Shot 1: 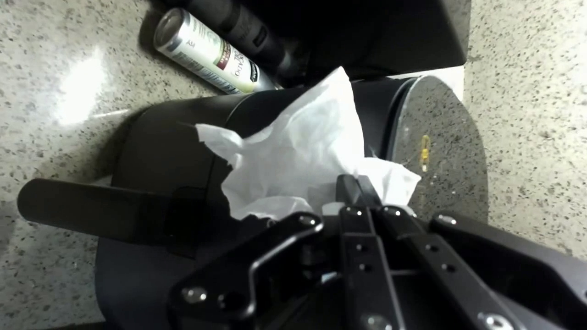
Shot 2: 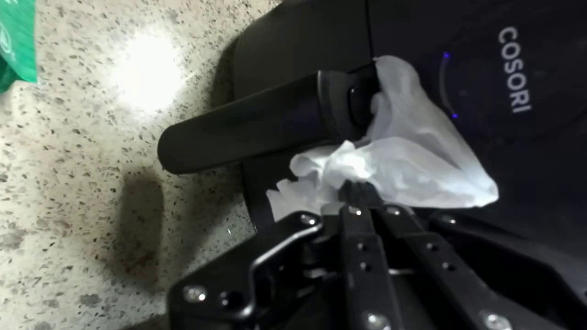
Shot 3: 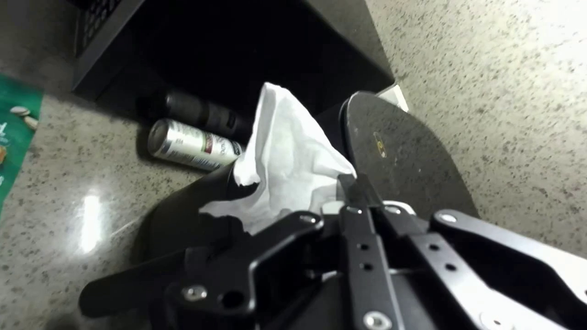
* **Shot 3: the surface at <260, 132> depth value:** 0.179 m.
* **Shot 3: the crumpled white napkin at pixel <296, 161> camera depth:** 0.174 m.
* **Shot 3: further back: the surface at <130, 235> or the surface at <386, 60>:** The surface at <386, 60>.
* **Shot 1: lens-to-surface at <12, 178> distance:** 0.276 m.
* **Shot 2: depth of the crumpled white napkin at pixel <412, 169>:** 0.152 m.
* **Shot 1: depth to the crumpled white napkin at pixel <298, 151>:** 0.174 m.
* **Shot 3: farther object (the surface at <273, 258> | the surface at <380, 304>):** The surface at <273, 258>.
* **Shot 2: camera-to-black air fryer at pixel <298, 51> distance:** 0.227 m.
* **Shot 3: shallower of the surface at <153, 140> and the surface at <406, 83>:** The surface at <153, 140>.
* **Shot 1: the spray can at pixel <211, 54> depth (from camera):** 0.378 m.
